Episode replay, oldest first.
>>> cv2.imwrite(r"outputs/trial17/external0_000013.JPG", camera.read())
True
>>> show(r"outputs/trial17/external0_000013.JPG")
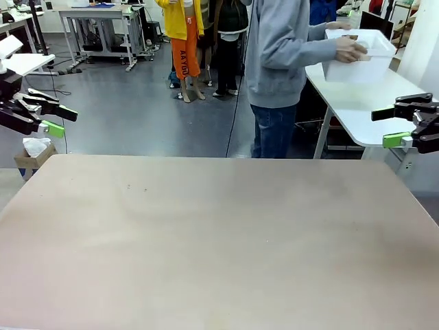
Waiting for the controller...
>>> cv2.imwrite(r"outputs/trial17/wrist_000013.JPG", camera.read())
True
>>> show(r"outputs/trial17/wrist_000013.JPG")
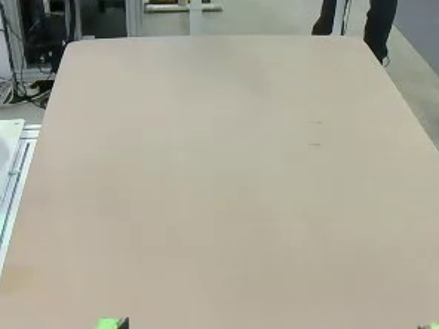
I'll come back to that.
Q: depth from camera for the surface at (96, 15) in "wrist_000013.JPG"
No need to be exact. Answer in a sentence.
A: In camera coordinates, the surface at (96, 15) in "wrist_000013.JPG" has a depth of 2.7 m.
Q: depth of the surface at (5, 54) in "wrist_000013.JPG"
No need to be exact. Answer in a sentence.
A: The range from the camera to the surface at (5, 54) in "wrist_000013.JPG" is 2.5 m.
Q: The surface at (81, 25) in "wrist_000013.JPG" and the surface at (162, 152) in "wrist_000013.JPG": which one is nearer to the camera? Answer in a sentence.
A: In the comparison between the surface at (81, 25) in "wrist_000013.JPG" and the surface at (162, 152) in "wrist_000013.JPG", the closer to the camera is the surface at (162, 152) in "wrist_000013.JPG".
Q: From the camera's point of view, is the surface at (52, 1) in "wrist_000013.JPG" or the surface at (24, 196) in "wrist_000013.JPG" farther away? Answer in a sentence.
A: Between the surface at (24, 196) in "wrist_000013.JPG" and the surface at (52, 1) in "wrist_000013.JPG", the one lying at greater depth is the surface at (52, 1) in "wrist_000013.JPG".
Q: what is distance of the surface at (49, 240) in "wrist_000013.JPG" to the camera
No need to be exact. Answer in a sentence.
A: The surface at (49, 240) in "wrist_000013.JPG" has a depth from the camera of 0.6 m.
